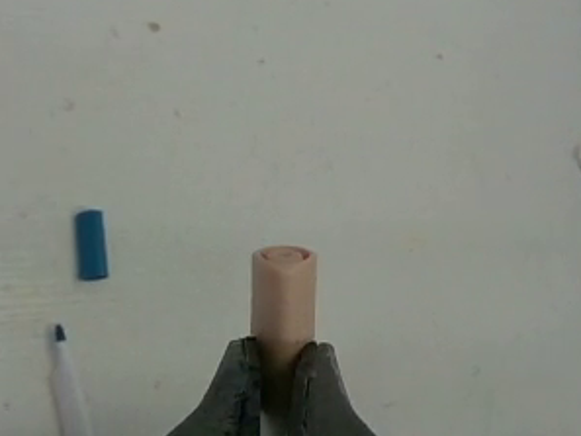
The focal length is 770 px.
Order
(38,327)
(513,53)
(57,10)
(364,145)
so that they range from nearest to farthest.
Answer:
1. (38,327)
2. (57,10)
3. (364,145)
4. (513,53)

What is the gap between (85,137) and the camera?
0.363m

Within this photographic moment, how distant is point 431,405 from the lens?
1.575 ft

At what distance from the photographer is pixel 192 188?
0.396 meters

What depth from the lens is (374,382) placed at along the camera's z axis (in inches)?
17.77

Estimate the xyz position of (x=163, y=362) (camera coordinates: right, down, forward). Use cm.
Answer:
(-6.0, 6.8, 36.4)

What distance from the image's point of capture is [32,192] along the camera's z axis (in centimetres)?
34.1

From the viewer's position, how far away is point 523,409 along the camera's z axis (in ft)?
1.785

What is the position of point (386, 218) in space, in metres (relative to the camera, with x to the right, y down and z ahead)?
(0.062, 0.000, 0.489)

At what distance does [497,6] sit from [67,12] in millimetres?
398

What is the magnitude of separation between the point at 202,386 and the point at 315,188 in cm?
14.0

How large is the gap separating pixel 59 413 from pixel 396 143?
283 millimetres

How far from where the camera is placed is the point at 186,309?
1.244ft

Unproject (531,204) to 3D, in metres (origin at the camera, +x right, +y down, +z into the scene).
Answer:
(0.196, -0.011, 0.610)

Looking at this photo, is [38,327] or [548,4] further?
[548,4]

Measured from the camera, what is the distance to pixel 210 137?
0.411m

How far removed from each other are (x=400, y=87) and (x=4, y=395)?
330mm

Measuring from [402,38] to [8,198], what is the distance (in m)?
0.313

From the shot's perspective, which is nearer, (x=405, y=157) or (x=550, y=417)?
(x=405, y=157)

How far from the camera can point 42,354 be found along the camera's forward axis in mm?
328

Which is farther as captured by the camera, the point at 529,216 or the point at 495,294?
the point at 529,216

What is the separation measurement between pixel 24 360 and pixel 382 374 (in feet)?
0.708

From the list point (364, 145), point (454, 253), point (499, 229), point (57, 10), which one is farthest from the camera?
point (499, 229)
